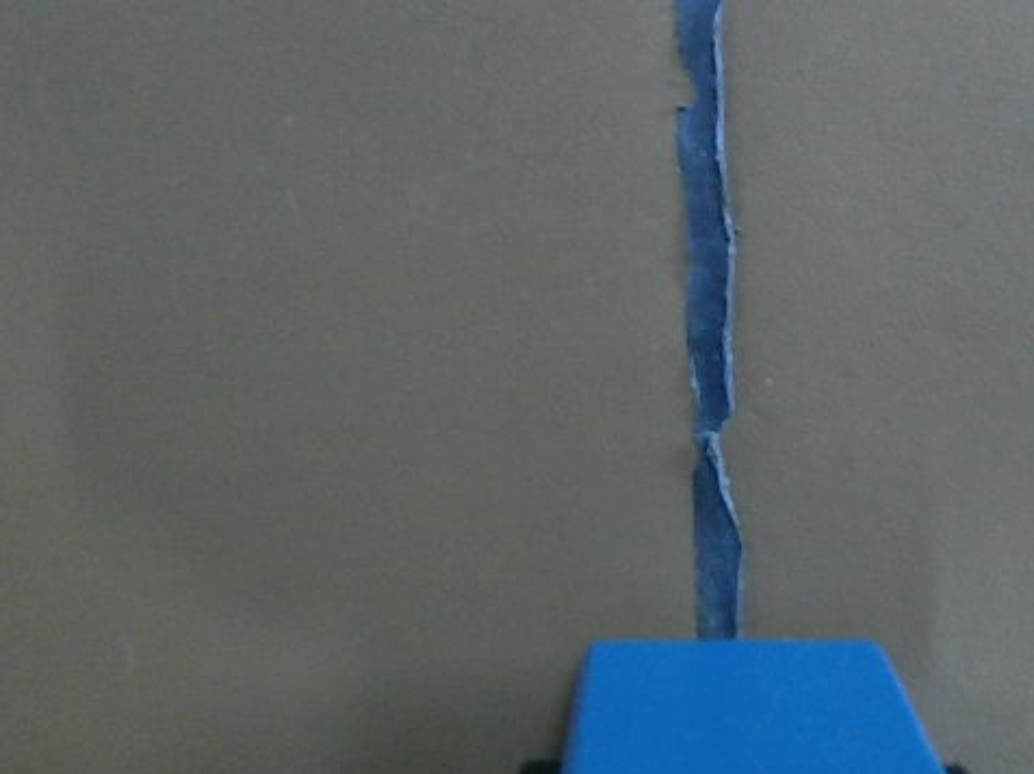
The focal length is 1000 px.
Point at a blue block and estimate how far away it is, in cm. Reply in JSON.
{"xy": [690, 720], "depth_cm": 13.7}
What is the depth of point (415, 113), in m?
0.18
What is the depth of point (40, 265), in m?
0.18
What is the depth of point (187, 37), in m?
0.18
